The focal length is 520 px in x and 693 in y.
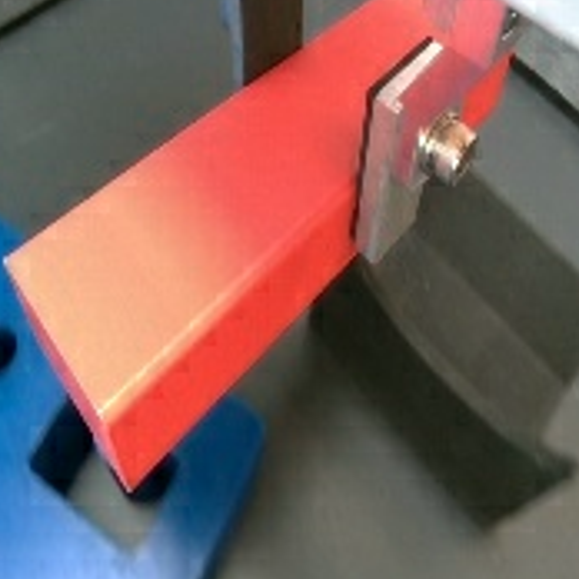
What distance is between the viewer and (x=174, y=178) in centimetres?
13.0

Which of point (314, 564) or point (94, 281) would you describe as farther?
point (314, 564)

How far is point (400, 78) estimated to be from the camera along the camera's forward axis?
11.3 centimetres

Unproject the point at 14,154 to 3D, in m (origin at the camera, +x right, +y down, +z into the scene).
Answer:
(-0.165, -0.061, 0.309)

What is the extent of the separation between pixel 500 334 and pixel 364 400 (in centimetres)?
8.2

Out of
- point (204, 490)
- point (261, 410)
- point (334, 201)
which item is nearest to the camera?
point (334, 201)

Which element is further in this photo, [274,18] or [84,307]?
[274,18]

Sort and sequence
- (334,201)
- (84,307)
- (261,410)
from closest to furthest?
(84,307)
(334,201)
(261,410)

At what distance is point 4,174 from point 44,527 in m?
0.181

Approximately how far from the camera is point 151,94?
338 millimetres

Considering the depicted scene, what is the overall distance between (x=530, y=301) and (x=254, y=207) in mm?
209

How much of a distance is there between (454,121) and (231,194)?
0.054m

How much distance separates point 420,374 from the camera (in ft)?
0.752

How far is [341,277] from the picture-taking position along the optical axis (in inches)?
9.39

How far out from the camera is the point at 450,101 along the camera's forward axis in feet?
0.385

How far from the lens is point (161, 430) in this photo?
11.5 cm

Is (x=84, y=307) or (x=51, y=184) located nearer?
(x=84, y=307)

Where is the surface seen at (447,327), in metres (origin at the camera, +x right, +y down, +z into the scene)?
(0.086, 0.016, 0.286)

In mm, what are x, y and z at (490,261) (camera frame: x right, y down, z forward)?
(112, -12, 290)

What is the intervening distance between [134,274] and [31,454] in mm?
116

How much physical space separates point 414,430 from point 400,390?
0.020 metres

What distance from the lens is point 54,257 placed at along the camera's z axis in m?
0.115

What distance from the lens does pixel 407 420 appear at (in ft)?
0.845
